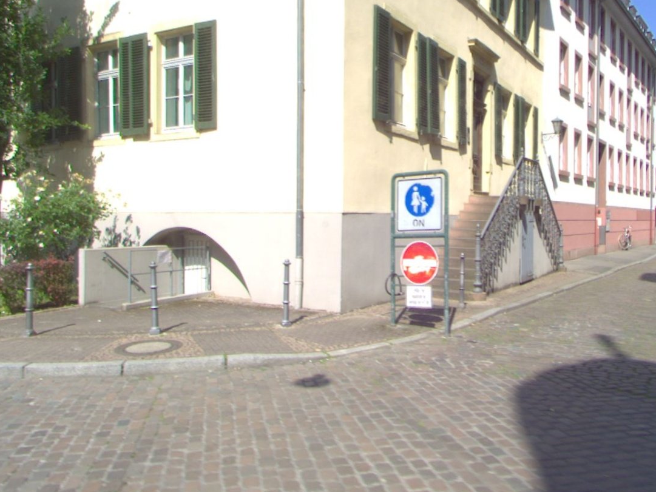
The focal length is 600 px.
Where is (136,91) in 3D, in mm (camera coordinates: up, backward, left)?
(2847, -11731, 3640)

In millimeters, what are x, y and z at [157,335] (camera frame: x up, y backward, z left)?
(-1074, -7807, 2123)

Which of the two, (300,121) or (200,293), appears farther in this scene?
(200,293)

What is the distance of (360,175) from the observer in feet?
31.6

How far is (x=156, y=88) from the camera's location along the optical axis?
11.6 meters

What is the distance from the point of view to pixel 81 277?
10.6m

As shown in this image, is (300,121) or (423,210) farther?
(300,121)

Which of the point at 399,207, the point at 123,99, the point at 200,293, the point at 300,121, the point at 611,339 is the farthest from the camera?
the point at 123,99

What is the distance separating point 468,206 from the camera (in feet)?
44.0

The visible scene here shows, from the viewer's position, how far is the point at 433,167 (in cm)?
1201

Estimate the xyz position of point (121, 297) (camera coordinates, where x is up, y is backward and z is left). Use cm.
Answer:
(-87, -1114, 366)

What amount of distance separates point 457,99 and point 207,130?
18.1ft

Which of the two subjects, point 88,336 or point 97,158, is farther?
point 97,158

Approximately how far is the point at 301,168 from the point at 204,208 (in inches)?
92.8

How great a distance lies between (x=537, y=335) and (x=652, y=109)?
33.4m

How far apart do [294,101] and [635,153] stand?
28.0m

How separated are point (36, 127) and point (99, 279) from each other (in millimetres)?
3221

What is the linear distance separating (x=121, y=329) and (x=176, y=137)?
4.25 metres

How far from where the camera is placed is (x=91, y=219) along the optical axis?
11.1 metres

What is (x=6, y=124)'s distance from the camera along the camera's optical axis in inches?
451

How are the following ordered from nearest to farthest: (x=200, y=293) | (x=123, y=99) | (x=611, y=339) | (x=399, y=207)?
1. (x=611, y=339)
2. (x=399, y=207)
3. (x=200, y=293)
4. (x=123, y=99)

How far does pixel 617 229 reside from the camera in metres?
28.3

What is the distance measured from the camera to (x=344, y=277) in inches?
370
